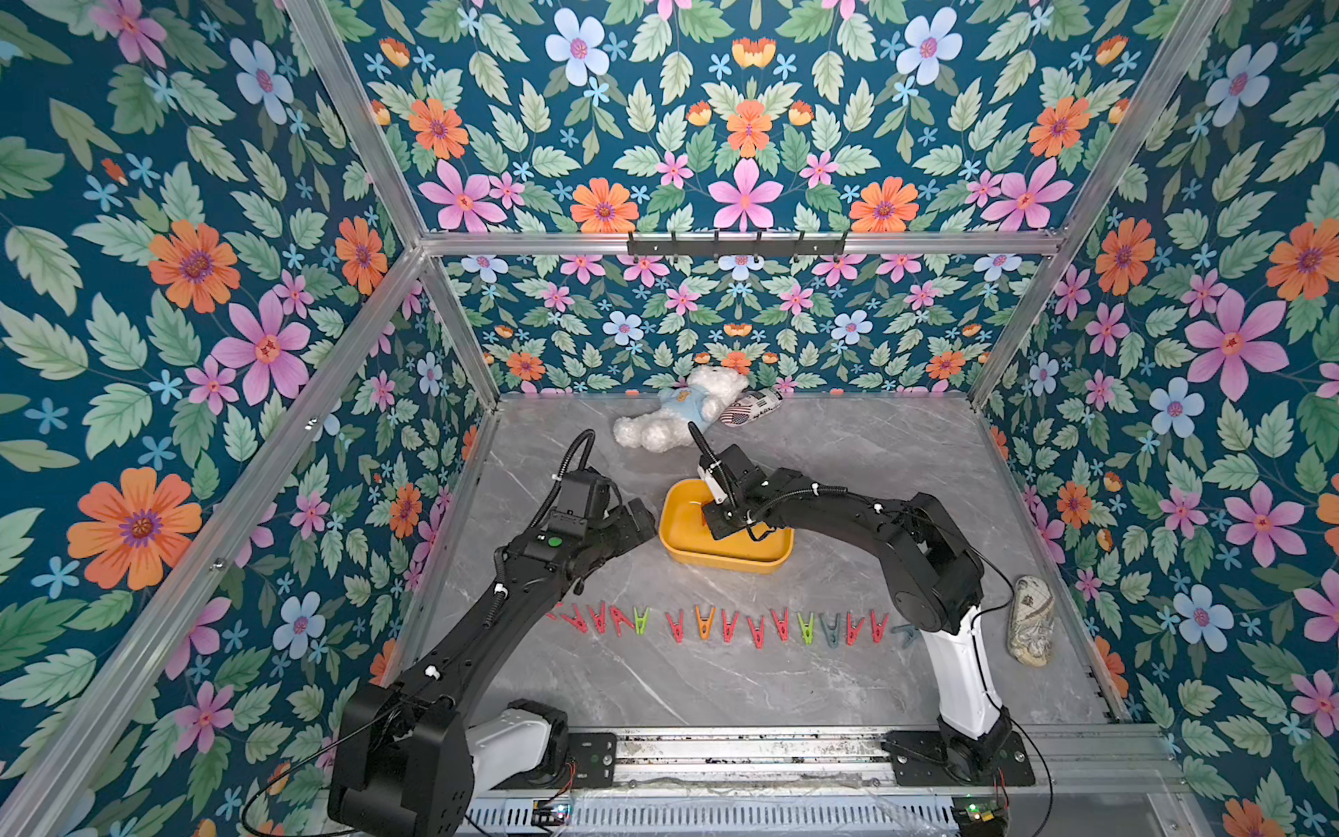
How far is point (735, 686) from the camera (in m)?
0.822
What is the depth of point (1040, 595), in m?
0.879
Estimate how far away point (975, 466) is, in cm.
110.3
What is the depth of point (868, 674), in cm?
83.5
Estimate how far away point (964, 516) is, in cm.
101.9
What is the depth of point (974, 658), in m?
0.593
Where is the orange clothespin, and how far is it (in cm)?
(704, 623), 87.4 cm
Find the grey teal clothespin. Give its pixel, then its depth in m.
(831, 633), 0.861 m
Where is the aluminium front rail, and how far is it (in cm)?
(1107, 759), 76.3 cm
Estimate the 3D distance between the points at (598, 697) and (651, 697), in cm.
8.6
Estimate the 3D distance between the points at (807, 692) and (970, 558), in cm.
39.1
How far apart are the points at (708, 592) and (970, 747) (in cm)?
44.6
